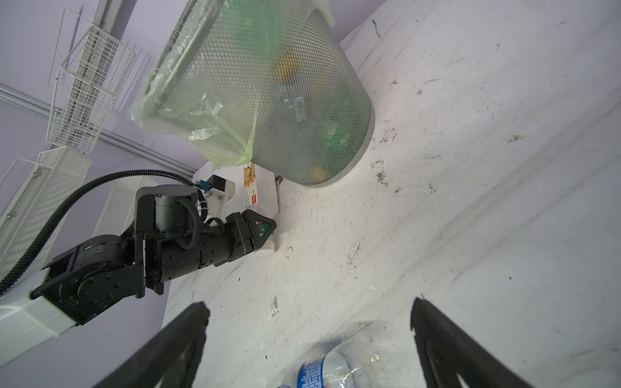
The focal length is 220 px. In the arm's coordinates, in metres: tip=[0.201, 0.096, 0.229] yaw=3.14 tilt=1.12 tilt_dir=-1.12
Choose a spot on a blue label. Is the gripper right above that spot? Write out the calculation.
Blue label: at (311, 371)
Spot straight below the gripper: (441, 314)
Gap right in the picture ≈ -0.137 m
Gap up in the picture ≈ -0.056 m
Picture right, in the arm's axes = (cos(yaw), sin(yaw)) = (cos(3.14), sin(3.14)) = (-1.000, 0.002)
Picture up, in the arm's axes = (-sin(yaw), cos(yaw)) = (-0.002, -1.000)
Move = gap right × picture right + gap up × picture up = -0.137 × (-1.000, 0.002) + (-0.056) × (-0.002, -1.000) = (0.137, 0.056) m
Goal = tip + move = (0.201, 0.096) + (0.137, 0.056) = (0.338, 0.152) m
Length of the move = √(0.137² + 0.056²) = 0.148 m
Lined up (within 0.02 m)? 0.148 ≥ 0.02, so no
